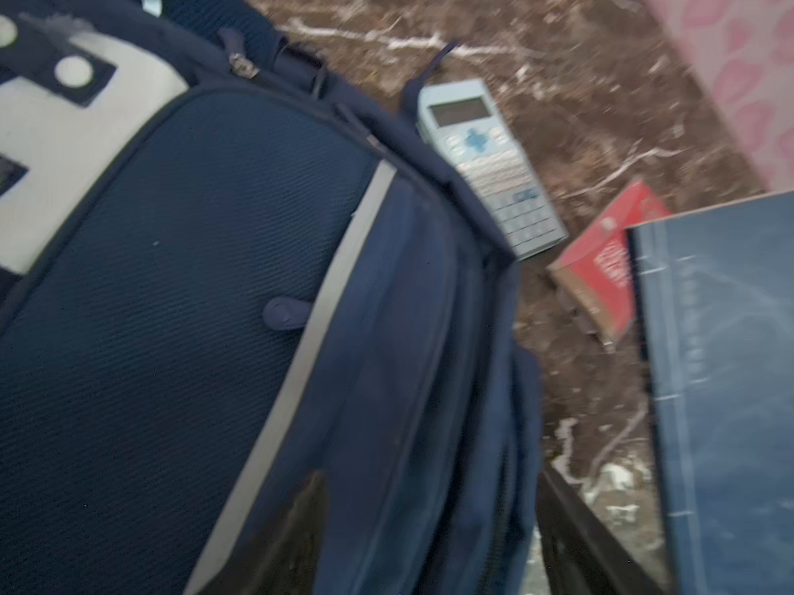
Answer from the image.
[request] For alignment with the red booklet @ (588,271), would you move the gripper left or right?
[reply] Right, judging by the image.
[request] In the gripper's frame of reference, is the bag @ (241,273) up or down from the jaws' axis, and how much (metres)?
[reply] The gripper's vertical error to the bag @ (241,273), expressed in its own frame, is 0.032 m up.
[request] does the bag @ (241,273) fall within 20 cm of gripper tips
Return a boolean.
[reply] true
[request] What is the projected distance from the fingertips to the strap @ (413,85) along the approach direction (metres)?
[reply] That'd be 0.273 m.
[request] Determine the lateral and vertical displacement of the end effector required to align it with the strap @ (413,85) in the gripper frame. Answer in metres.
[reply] Go 0.009 m to the left and 0.112 m up.
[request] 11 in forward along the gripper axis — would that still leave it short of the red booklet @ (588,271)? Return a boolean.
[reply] false
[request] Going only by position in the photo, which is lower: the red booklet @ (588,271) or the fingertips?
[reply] In the photo, the fingertips appear lower than the red booklet @ (588,271).
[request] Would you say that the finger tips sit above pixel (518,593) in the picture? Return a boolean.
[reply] True.
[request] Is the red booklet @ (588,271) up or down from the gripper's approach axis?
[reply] Go down.
